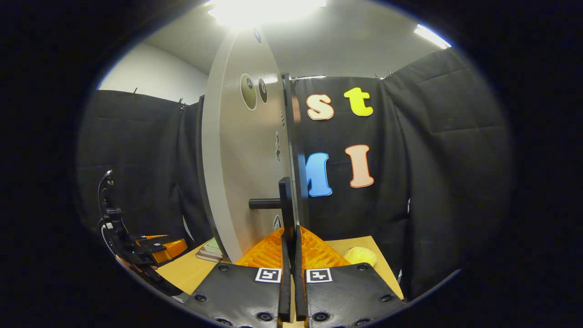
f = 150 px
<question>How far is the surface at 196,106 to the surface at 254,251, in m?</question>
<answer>approx. 1.364 metres</answer>
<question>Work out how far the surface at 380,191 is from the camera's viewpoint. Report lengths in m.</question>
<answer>approx. 0.816 metres</answer>
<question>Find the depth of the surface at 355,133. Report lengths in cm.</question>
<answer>approx. 85.1 centimetres</answer>
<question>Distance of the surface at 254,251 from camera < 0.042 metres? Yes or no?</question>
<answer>no</answer>
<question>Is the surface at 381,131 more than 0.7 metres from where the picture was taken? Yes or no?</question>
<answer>yes</answer>
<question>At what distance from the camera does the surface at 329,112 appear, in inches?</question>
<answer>approx. 34.1 inches</answer>
